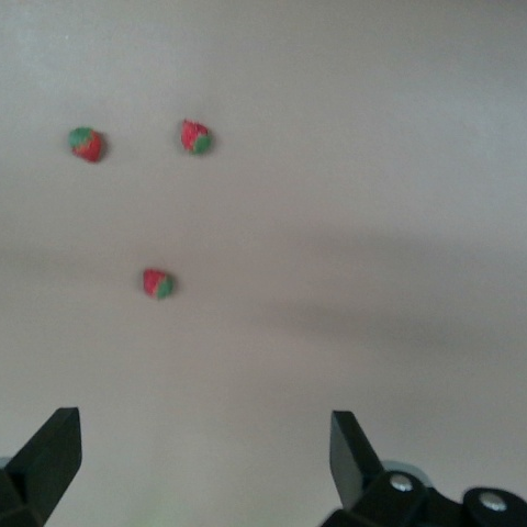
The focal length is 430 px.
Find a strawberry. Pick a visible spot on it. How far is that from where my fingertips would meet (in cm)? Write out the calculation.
Where the fingertips would meet: pixel (209, 419), depth ≈ 16.4 cm
Strawberry: pixel (85, 142), depth ≈ 43.6 cm
Ahead = object depth − fingertip depth = 43.6 − 16.4 = 27.2 cm
Right of the fingertips ≈ -14.6 cm
Down from the fingertips ≈ -18.6 cm
Straight-line distance = √(ahead² + right² + down²) = √(27.2² + (-14.6)² + (-18.6)²) = 36.0 cm
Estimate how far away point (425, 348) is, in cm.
52.7
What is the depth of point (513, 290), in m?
0.505
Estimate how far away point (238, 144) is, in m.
0.457
